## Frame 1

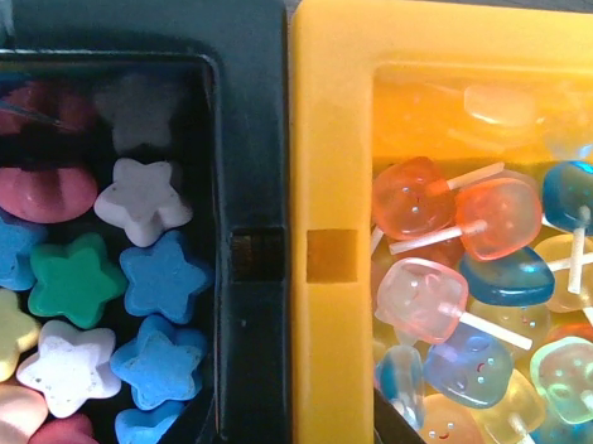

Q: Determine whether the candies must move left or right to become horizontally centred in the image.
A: right
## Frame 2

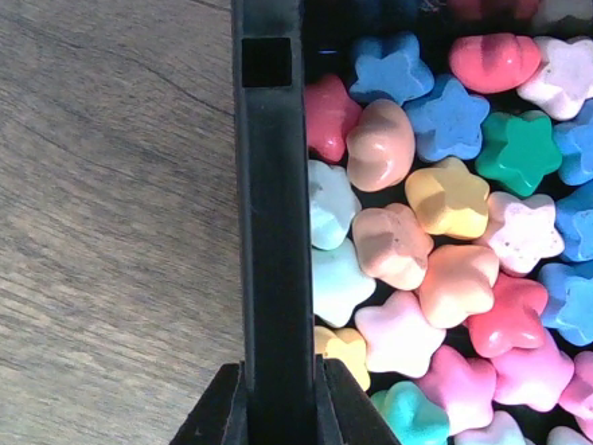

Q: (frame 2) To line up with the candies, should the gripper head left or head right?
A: right
